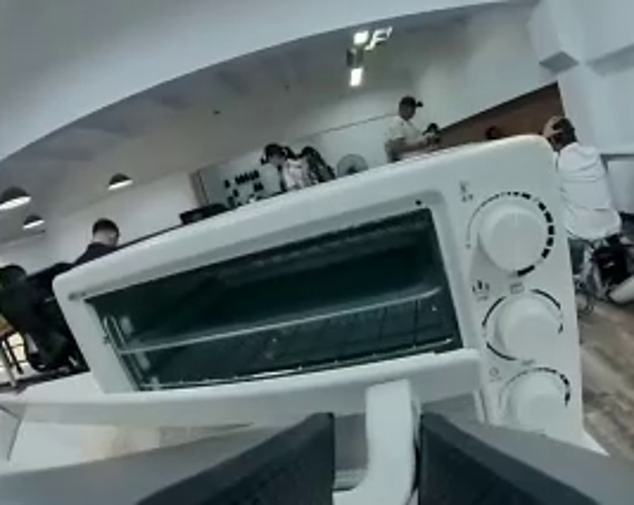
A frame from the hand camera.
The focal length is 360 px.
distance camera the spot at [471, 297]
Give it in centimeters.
It's about 21.0 centimeters away.
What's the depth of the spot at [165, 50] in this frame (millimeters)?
Looks like 2585 millimeters.
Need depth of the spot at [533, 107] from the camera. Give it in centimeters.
I'd estimate 343.6 centimeters.
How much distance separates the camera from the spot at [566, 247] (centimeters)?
Looks like 19.0 centimeters.
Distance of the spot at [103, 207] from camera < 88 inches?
No
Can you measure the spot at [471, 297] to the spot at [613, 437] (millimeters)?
Around 1289 millimeters, point to point.
